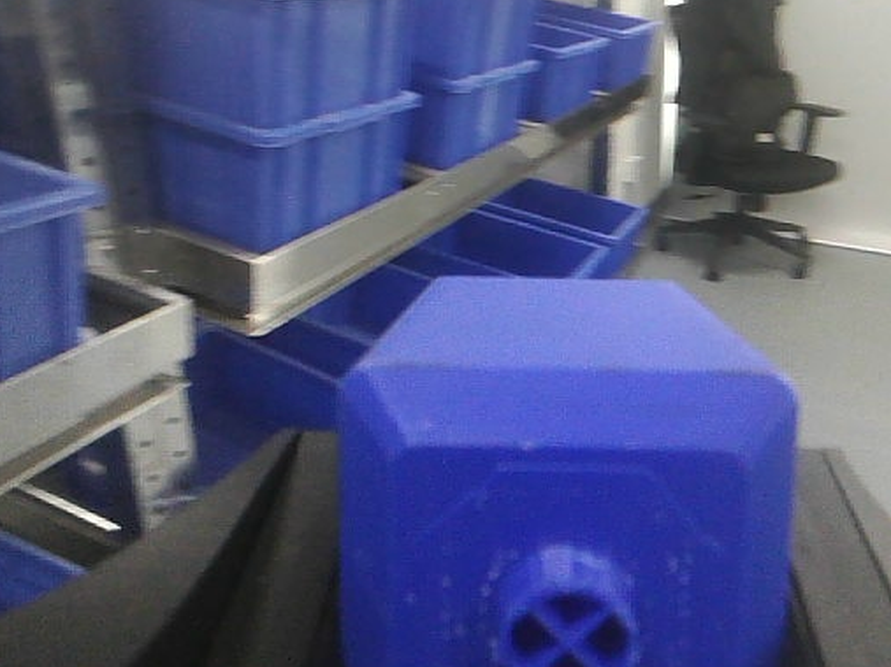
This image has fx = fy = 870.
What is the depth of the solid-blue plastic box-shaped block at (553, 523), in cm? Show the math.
Real size ≈ 4.4 cm
Edge pixels: (340, 523), (791, 523)
Apparent size = 791 - 340 = 451 px
Distance from the camera = focal length × real size / apparent size = 870 × 4.4 / 451 = 8.5 cm
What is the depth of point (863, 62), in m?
3.68
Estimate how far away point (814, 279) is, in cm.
357.7
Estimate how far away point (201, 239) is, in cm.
103.4
